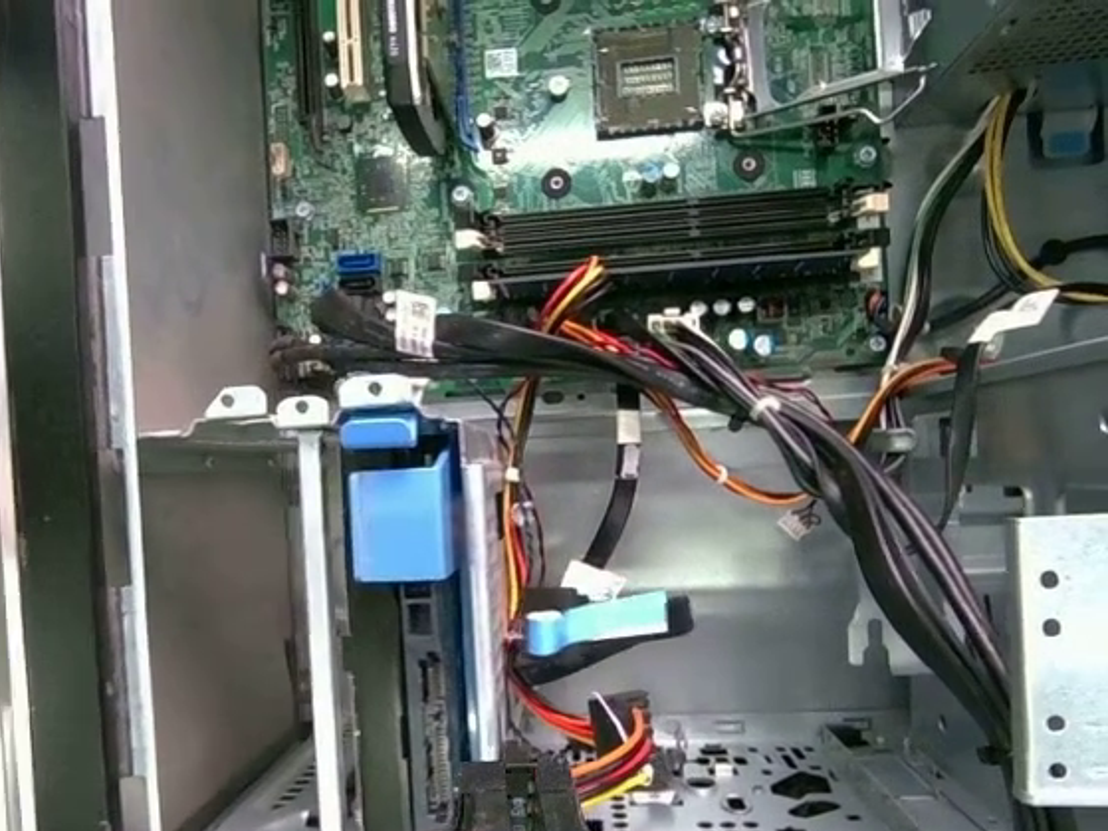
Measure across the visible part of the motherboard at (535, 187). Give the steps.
True span ~ 24.0 cm
Edges: (272, 187), (883, 187)
Apparent span = 883 - 272 = 611 px
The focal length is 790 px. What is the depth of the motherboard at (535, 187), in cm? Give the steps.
Depth = focal length * true span / apparent span = 790 * 24.0 / 611 = 31.0 cm
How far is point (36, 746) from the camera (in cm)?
17.8
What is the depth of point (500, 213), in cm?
31.6
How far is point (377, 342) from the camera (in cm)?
26.1
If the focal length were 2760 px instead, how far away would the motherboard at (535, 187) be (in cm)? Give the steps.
Depth = focal length * true span / apparent span = 2760 * 24.0 / 611 = 108.4 cm
